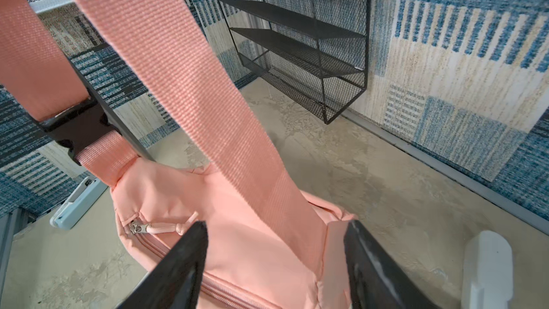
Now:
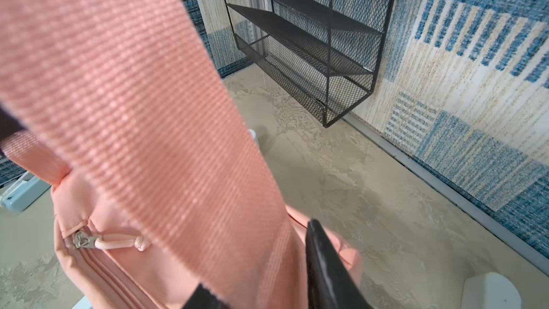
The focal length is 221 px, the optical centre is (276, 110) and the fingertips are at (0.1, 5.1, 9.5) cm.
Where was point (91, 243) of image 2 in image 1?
[143, 229]
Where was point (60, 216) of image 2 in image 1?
[119, 210]
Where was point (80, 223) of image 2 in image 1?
[133, 215]
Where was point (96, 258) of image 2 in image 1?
[149, 241]
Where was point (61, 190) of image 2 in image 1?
[118, 190]
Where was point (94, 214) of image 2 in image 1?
[143, 208]
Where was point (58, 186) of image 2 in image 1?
[115, 187]
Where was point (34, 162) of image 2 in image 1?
[99, 168]
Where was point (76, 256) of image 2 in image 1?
[134, 239]
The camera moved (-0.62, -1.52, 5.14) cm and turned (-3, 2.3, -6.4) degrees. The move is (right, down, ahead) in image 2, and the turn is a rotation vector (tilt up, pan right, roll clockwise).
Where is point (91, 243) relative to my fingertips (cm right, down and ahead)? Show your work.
Match in image 1: (143, 229)
Lens distortion: small
Corrected for the turn = (143, 229) rotated by (3, -2.3, 6.4) degrees = (122, 201)
Disparity in y = 201 − 243 = -42 px
Pixels from centre = 201 − 110 = 91 px
Depth = (focal length × move down − pixels from centre × move ahead) ÷ disparity = (221 × (-1.52) − 91 × 5.14) ÷ (-42) = (-335.92 − 467.74) ÷ (-42) = -803.66 ÷ (-42) = 19.1 cm
Right of the camera ≈ -16.0 cm
Down from the camera ≈ 10.8 cm
From the fingertips = (right, down, depth) − fingertips = (-16.0, 10.8, 19.1) − (0.1, 5.1, 9.5) = (-16.1, 5.7, 9.6) cm
Would closing now pinch that exact spot? no
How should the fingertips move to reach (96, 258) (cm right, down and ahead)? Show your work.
Match in image 1: (149, 241)
Lens distortion: small
Corrected for the turn = (149, 241) rotated by (3, -2.3, 6.4) degrees = (127, 214)
Disparity in y = 214 − 258 = -44 px
Pixels from centre = 214 − 110 = 104 px
Depth = (focal length × move down − pixels from centre × move ahead) ÷ disparity = (221 × (-1.52) − 104 × 5.14) ÷ (-44) = (-335.92 − 534.56) ÷ (-44) = -870.48 ÷ (-44) = 19.8 cm
Right of the camera ≈ -16.1 cm
Down from the camera ≈ 12.4 cm
From the fingertips = (right, down, depth) − fingertips = (-16.1, 12.4, 19.8) − (0.1, 5.1, 9.5) = (-16.2, 7.3, 10.3) cm
Would closing now pinch that exact spot? no
